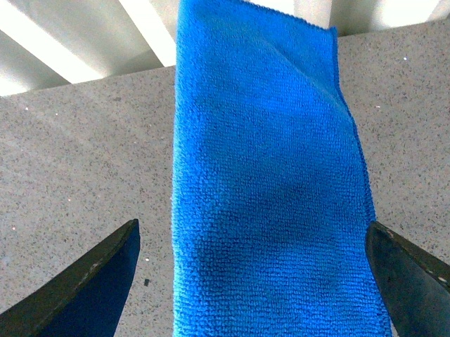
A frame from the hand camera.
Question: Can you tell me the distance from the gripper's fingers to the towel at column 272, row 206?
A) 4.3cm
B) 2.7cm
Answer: A

